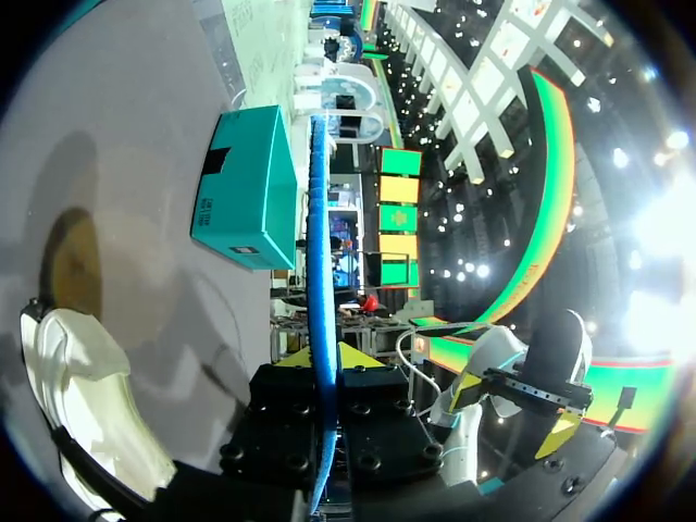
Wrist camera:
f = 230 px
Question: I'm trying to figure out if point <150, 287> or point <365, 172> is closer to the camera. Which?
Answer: Point <150, 287>.

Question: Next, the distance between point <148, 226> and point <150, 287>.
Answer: About 3 inches.

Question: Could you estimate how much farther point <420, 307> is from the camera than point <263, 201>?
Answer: About 247 inches.

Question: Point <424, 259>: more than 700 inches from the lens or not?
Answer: No.

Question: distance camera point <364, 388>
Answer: About 3 inches.

